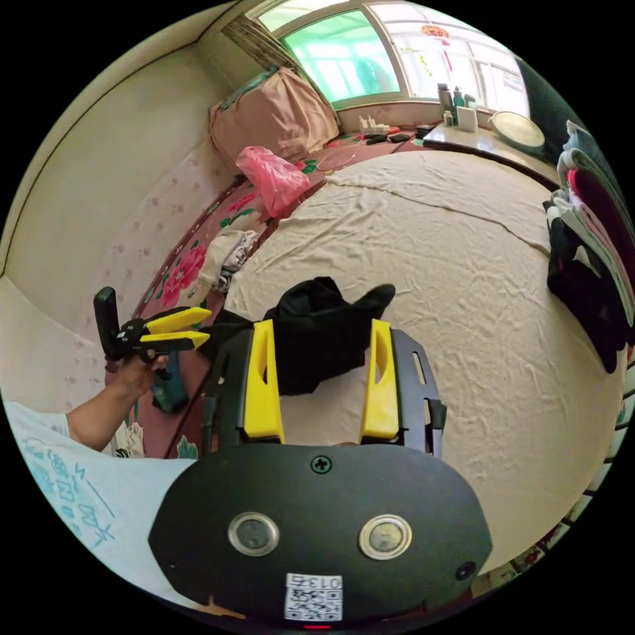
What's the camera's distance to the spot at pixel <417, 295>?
28.2 centimeters
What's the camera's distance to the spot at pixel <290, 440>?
27.0 centimeters
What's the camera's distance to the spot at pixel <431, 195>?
35.0 centimeters
